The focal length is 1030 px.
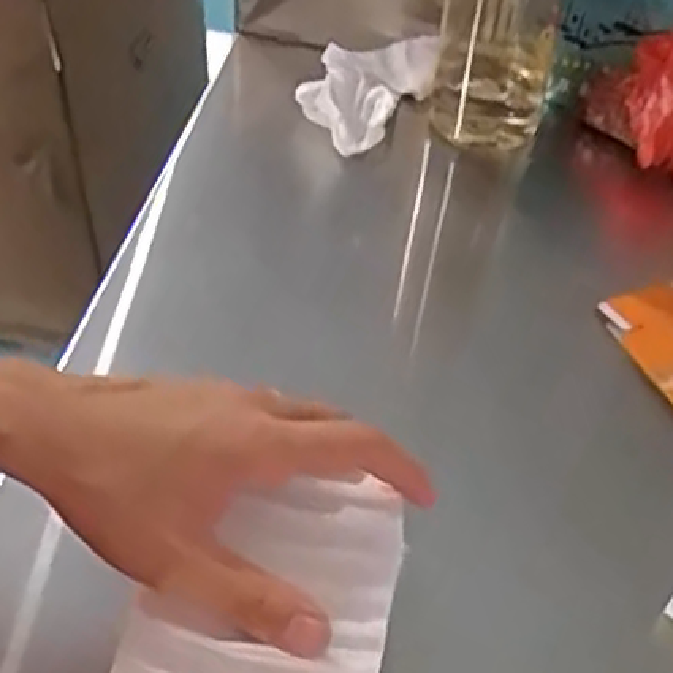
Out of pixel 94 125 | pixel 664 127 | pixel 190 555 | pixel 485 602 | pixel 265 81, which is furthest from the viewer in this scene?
pixel 94 125

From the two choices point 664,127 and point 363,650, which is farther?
point 664,127

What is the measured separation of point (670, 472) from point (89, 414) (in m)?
0.34

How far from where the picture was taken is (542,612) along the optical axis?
1.708ft

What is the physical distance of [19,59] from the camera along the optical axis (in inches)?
47.70

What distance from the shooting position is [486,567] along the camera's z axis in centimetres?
54.4

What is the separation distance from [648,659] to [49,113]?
3.554ft

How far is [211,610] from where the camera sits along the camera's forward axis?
0.38 m

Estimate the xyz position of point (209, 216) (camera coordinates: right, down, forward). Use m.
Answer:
(-0.100, -0.096, 0.820)

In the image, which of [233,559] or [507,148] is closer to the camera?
[233,559]

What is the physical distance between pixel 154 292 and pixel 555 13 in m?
0.38

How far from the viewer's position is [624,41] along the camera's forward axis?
71.3 cm

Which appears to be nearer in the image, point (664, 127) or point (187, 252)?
point (664, 127)

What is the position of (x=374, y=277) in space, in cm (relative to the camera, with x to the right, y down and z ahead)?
(2.8, -4.3, 75.7)

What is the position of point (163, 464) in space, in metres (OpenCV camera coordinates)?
(-0.062, 0.046, 0.374)

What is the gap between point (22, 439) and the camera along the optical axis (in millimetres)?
370

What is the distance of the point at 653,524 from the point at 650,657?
0.237 feet

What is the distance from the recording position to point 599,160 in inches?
30.14

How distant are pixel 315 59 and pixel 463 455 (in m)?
0.32

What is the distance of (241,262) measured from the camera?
807 millimetres

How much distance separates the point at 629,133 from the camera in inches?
28.17

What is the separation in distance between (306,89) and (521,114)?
0.546ft

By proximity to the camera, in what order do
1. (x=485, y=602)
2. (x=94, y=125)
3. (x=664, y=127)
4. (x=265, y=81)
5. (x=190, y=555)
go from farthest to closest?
(x=94, y=125) → (x=265, y=81) → (x=664, y=127) → (x=485, y=602) → (x=190, y=555)
